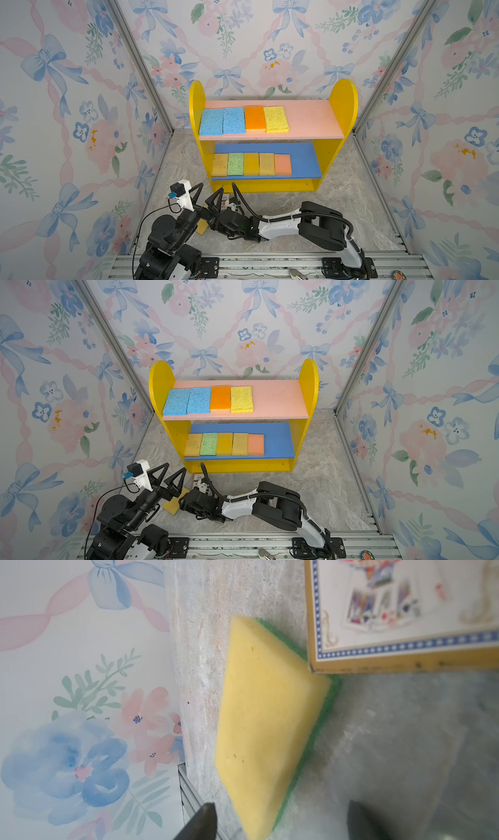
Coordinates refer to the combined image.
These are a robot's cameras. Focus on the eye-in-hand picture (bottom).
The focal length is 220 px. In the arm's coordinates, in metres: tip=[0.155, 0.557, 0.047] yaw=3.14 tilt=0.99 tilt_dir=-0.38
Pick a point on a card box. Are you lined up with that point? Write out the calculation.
Card box: at (426, 579)
Where the gripper would land, going straight down: (320, 793)
Offset right in the picture: about 0.047 m
Offset up in the picture: about 0.080 m
Picture right, in the arm's axes = (cos(yaw), sin(yaw)) = (cos(3.14), sin(3.14)) = (-1.000, 0.002)
Picture up, in the arm's axes = (-sin(yaw), cos(yaw)) = (-0.002, -1.000)
Move = offset right * picture right + offset up * picture up = 0.047 * (-1.000, 0.002) + 0.080 * (-0.002, -1.000) = (-0.047, -0.080) m
Goal = tip + move = (0.155, 0.557) + (-0.047, -0.080) = (0.108, 0.477) m
Length of the move = sqrt((-0.047)^2 + (-0.080)^2) = 0.093 m
Lined up (within 0.02 m)? 0.093 >= 0.02, so no
